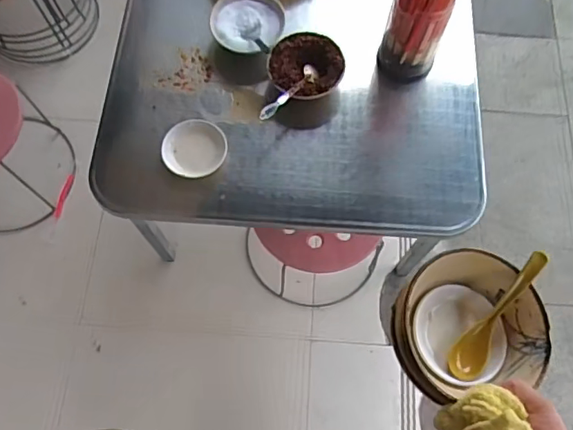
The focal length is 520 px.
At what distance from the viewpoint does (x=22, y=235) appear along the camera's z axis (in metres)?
1.374

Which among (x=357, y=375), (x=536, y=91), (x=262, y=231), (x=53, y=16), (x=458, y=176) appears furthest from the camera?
(x=536, y=91)

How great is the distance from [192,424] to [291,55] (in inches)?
35.92

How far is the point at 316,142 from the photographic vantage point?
92.3cm

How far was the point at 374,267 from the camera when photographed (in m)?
1.353

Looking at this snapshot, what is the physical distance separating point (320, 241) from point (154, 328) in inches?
20.60

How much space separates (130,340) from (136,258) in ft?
0.696

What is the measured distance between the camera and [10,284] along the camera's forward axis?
52.87 inches

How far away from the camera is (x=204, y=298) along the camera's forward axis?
1360 mm

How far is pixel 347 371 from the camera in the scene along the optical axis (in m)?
1.278

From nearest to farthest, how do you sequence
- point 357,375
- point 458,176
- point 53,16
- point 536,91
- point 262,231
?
point 458,176
point 262,231
point 357,375
point 53,16
point 536,91

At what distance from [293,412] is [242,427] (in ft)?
0.430

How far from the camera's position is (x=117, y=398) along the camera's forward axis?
50.46 inches

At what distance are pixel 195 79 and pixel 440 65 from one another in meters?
0.457

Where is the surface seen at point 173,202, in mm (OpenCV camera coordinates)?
(-188, -20, 863)

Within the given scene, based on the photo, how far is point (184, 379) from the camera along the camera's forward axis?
1.319 m

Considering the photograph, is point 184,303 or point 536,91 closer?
point 184,303

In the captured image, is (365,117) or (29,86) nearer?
(365,117)

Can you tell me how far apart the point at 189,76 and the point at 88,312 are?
0.709 metres

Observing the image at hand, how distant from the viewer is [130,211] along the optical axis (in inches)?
33.67

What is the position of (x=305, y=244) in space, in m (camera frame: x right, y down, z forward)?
(0.042, 0.064, 1.126)

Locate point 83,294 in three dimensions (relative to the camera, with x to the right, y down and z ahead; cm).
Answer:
(-52.6, 20.7, 134.0)

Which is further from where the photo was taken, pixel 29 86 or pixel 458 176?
pixel 29 86
